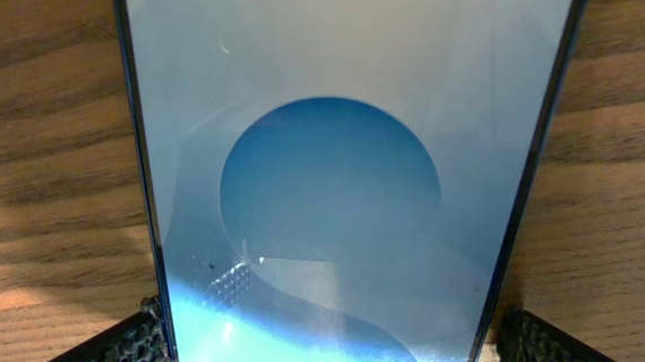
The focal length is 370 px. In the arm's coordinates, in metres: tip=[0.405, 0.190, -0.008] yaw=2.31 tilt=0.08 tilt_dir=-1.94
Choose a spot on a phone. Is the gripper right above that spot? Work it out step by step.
Phone: pixel (341, 113)
Spot straight below the gripper: (334, 330)
Error right in the picture ≈ 0.001 m
Error up in the picture ≈ 0.056 m
Picture right, in the arm's axes = (cos(yaw), sin(yaw)) = (cos(2.31), sin(2.31)) = (-0.674, 0.739)
Picture up, in the arm's axes = (-sin(yaw), cos(yaw)) = (-0.739, -0.674)
Move = error right × picture right + error up × picture up = 0.001 × (-0.674, 0.739) + 0.056 × (-0.739, -0.674) = (-0.042, -0.037) m
Target = tip + move = (0.405, 0.190) + (-0.042, -0.037) = (0.363, 0.153) m
Length of the move = √((-0.042)² + (-0.037)²) = 0.056 m
Lined up (within 0.02 m)? 0.056 ≥ 0.02, so no
